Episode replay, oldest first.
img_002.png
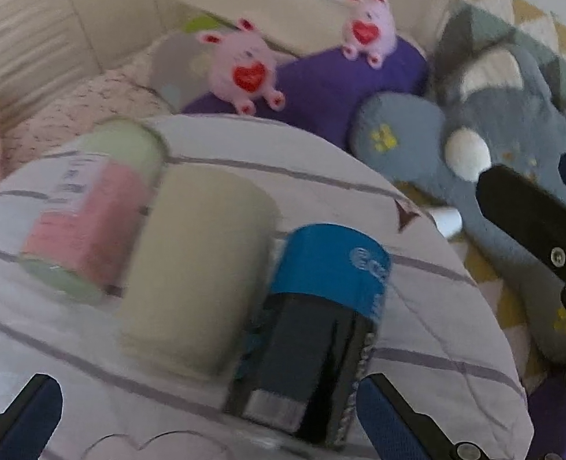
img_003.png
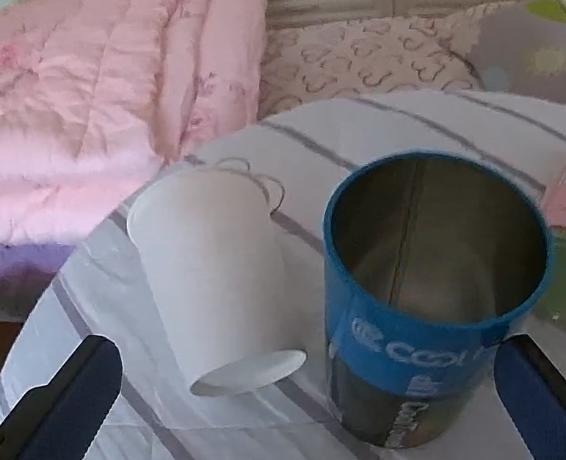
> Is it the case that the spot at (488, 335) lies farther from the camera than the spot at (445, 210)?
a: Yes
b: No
b
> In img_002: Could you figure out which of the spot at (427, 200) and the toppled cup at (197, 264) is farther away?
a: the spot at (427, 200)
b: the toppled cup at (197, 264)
a
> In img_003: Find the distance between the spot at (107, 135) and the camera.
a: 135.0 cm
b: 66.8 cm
b
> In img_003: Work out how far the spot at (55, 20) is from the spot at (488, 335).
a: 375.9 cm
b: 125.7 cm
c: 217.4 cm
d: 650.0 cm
b
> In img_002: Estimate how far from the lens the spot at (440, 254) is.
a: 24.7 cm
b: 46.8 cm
a
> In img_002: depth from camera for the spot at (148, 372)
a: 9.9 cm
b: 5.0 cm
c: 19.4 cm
c
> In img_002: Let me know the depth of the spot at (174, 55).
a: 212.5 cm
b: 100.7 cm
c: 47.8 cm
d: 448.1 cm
b
